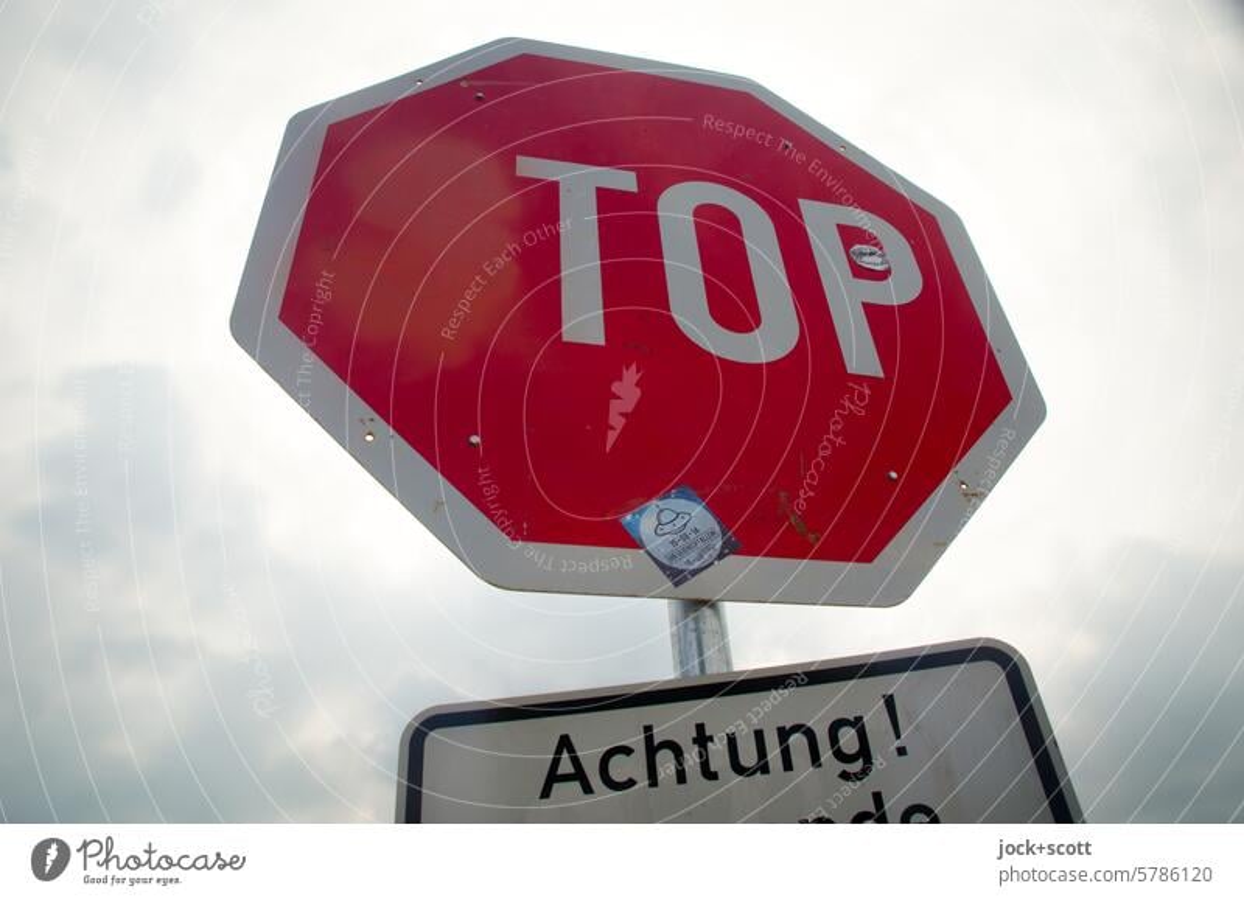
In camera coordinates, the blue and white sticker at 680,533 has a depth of 81.7 cm.
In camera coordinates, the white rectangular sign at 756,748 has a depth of 77.7 cm.
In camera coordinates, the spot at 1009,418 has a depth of 99.4 cm.
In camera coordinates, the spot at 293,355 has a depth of 81.2 cm.
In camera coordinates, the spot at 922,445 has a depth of 94.1 cm.
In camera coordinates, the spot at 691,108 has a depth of 118.1 cm.
